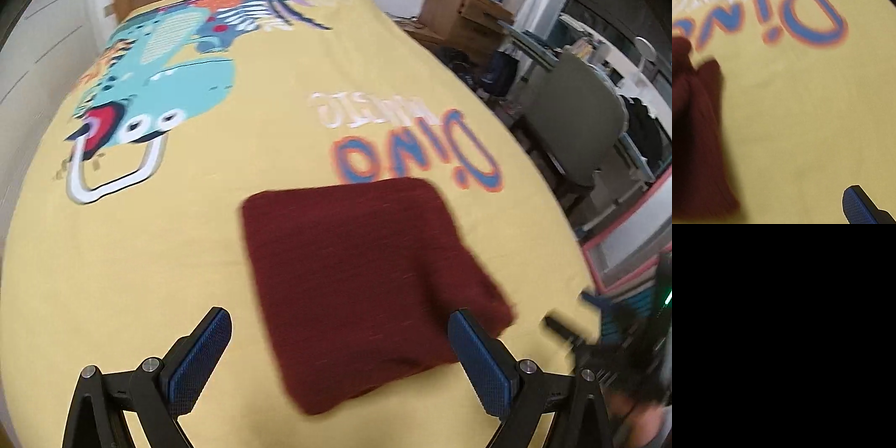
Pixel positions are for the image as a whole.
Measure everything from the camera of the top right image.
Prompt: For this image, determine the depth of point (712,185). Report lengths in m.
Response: It's 0.207 m away.

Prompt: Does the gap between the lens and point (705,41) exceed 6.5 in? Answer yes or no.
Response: yes

